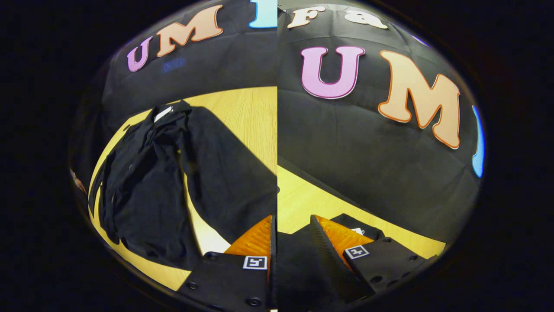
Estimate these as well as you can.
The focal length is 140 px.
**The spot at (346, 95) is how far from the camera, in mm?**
349 millimeters

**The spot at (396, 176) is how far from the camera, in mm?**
381 millimeters

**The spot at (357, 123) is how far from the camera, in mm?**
374 millimeters

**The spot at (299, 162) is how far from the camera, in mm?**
466 millimeters

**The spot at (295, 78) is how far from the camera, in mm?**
377 millimeters

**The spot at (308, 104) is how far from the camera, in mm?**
401 millimeters

